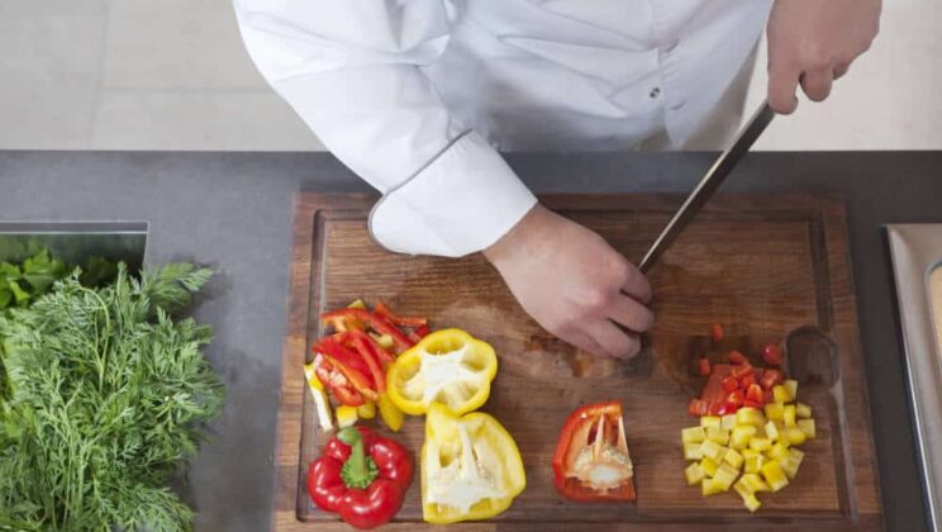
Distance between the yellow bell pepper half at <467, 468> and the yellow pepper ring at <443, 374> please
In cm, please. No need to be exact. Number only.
9
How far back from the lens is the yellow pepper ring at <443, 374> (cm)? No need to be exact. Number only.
114
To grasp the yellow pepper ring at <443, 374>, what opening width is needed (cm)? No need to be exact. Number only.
9
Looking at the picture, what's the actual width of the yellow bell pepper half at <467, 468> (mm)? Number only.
84
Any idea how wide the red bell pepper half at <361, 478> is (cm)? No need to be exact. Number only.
8
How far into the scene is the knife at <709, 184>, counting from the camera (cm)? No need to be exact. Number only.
111
